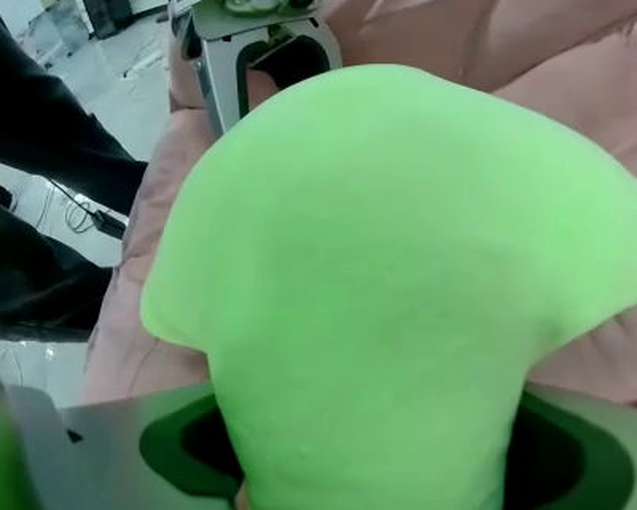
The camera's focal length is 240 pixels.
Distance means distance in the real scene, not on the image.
[request] What is the Euclidean distance between pixel column 430, row 442 and pixel column 308, row 442?
[reply] 0.037 meters
[request] I want to know how far pixel column 548, row 74 is from the camera.
[reply] 0.136 meters
[request] Estimate depth: pixel column 430, row 442.
[reply] 0.054 meters
[request] How far away does pixel column 255, row 416 sit from the point where this was shot?
[reply] 0.073 meters
[request] Pixel column 308, row 442 is how far from the camera?
[reply] 0.064 meters
[request] Let me know the depth of pixel column 424, row 443.
[reply] 0.054 meters
[request] How much is the distance from pixel column 255, row 416 to pixel column 424, row 443?
[reply] 0.055 meters
[request] At what distance from the camera does pixel column 261, row 469 appear?
[reply] 0.068 meters
